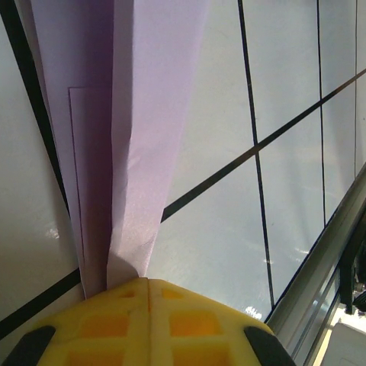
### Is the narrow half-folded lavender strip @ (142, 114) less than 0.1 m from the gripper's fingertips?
Yes.

